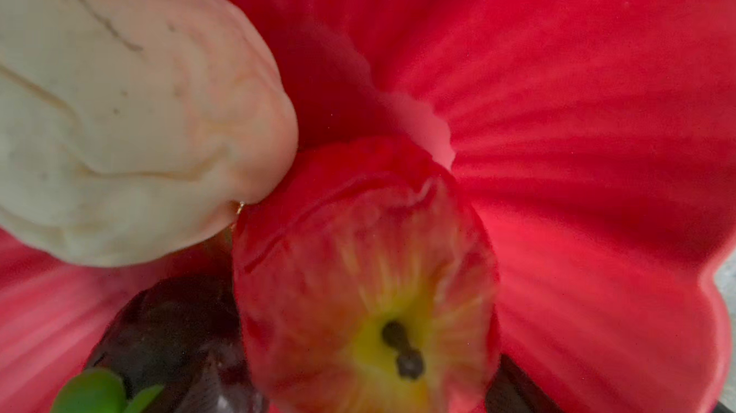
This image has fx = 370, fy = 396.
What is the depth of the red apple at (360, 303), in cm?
8.1
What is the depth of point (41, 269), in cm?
13.0
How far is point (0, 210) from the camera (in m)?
0.068
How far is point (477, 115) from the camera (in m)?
0.117
